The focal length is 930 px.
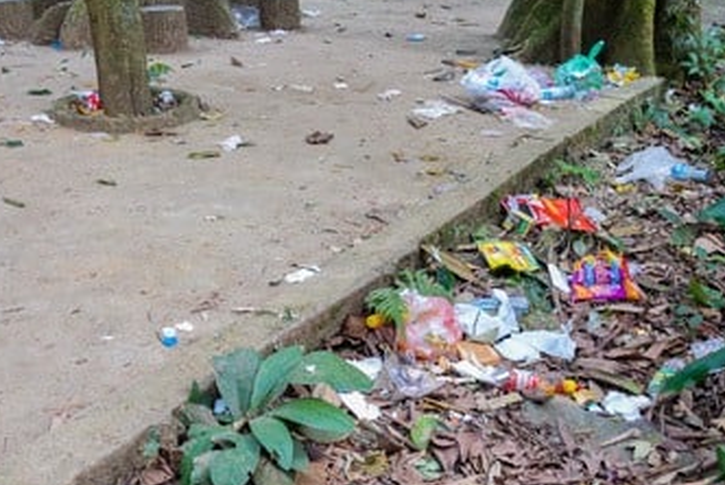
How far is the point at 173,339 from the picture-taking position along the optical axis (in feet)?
9.54

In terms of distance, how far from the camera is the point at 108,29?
5329 mm

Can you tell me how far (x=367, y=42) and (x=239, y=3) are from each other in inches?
74.9

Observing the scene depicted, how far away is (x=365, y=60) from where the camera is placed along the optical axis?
24.4ft

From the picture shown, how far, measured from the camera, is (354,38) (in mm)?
8505

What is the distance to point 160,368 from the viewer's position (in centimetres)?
272

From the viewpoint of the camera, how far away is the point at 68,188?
14.2 ft

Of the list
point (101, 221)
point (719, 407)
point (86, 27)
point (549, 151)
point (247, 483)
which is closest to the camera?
point (247, 483)

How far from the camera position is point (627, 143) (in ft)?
18.5

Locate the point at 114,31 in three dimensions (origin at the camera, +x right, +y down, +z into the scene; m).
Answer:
(-1.41, -1.20, 5.33)

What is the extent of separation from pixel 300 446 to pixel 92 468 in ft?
1.74

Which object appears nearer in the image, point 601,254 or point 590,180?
point 601,254

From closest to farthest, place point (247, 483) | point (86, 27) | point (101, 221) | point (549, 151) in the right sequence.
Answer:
point (247, 483) < point (101, 221) < point (549, 151) < point (86, 27)

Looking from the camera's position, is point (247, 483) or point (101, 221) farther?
point (101, 221)

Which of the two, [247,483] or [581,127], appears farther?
[581,127]

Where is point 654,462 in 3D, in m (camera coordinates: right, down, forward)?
(0.84, 0.63, 2.67)

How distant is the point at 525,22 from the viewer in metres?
7.50

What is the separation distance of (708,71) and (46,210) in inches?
194

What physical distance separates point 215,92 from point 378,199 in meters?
2.47

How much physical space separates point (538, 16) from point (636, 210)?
3124mm

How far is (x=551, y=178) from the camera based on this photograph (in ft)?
15.6

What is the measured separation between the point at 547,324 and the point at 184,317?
52.6 inches

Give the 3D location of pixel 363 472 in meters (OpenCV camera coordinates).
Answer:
(0.00, 0.62, 2.52)
